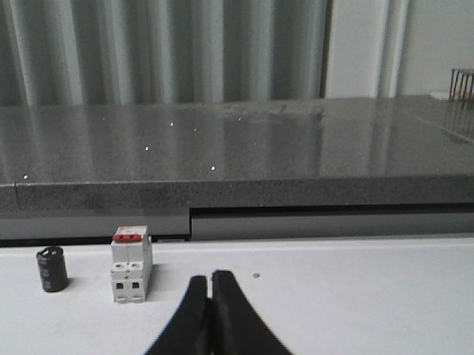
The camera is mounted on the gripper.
Of the two ends of the x-interval covering the breaker seen at (131, 243) and the black cylinder seen at (51, 260), which, left or right, is set by the black cylinder seen at (51, 260)?
Left.
Suppose the planner mirrors the frame horizontally. Which side, right or left, holds the breaker seen at (131, 243)?
Right.
